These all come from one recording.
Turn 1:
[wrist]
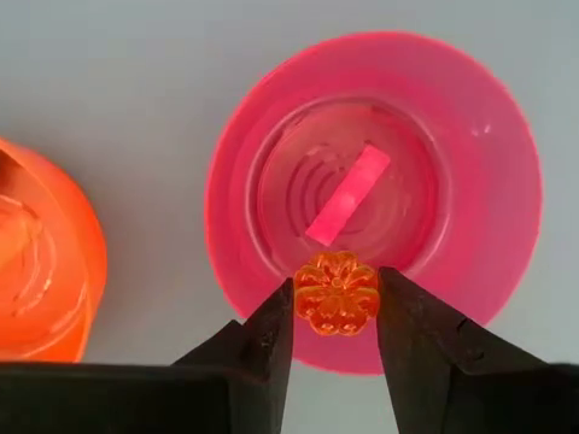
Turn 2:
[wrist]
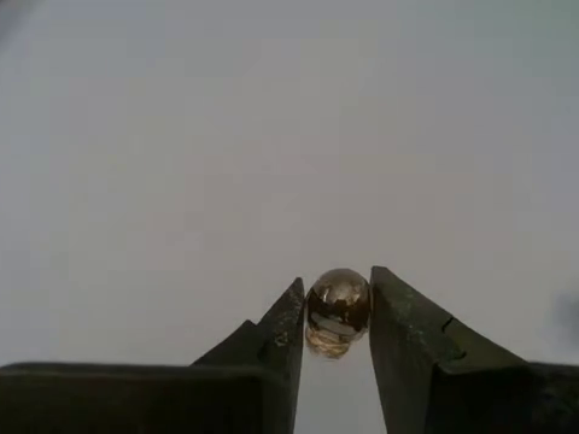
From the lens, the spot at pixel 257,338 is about 6.7 cm away.
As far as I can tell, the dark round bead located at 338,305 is 9.8 cm from the camera.
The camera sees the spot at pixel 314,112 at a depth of 21.6 cm.
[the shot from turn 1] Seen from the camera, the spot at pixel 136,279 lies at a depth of 18.6 cm.
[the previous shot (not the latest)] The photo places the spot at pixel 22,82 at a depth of 16.5 cm.
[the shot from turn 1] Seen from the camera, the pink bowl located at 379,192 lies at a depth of 19.1 cm.
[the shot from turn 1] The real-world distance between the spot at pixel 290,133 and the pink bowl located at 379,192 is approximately 5.2 cm.
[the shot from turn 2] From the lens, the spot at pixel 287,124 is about 21.2 cm away.
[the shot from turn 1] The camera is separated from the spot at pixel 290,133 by 18.0 cm.
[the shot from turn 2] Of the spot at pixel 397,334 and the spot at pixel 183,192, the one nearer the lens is the spot at pixel 397,334.
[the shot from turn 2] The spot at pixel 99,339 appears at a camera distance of 16.4 cm.
